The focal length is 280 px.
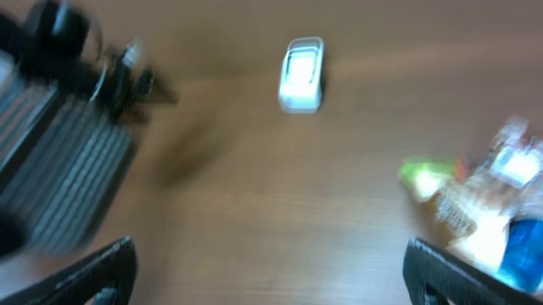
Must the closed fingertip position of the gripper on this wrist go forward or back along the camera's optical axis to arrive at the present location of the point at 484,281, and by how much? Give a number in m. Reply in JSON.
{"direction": "back", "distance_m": 0.031}

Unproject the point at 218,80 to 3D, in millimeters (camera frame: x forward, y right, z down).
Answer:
(842, -155, -216)

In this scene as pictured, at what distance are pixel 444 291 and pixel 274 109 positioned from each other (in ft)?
2.098

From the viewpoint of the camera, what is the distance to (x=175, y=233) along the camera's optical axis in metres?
0.623

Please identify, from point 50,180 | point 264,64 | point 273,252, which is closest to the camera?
point 273,252

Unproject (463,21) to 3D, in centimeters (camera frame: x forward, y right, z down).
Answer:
(55.9, 39.9, -26.6)

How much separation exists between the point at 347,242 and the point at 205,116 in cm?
51.0

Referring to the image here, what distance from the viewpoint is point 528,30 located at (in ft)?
1.787

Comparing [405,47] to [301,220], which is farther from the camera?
[405,47]

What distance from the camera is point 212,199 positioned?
0.631m

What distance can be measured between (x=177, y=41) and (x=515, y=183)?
2.683 ft

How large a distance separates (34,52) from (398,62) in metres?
0.666

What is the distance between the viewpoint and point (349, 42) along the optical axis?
2.182 feet

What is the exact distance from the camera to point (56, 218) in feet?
2.025

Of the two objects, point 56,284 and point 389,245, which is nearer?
point 56,284

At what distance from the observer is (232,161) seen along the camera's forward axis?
66.3cm

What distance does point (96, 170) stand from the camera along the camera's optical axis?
2.297ft

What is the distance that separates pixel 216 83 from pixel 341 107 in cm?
40.5

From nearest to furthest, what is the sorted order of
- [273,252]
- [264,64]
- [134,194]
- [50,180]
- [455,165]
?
1. [455,165]
2. [273,252]
3. [50,180]
4. [134,194]
5. [264,64]

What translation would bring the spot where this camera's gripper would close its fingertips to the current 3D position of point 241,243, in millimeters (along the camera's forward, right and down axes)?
(457, -55, 150)

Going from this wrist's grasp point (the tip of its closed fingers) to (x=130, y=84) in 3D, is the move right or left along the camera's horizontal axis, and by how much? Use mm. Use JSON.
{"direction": "left", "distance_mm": 231}

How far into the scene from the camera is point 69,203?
2.109 feet

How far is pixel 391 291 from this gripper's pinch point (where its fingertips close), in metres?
0.416

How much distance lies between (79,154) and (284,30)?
58.1 centimetres

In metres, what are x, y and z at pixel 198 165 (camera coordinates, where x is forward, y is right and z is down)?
(0.699, -0.180, 0.036)

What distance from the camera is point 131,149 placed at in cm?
80.0

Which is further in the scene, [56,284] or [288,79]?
[288,79]
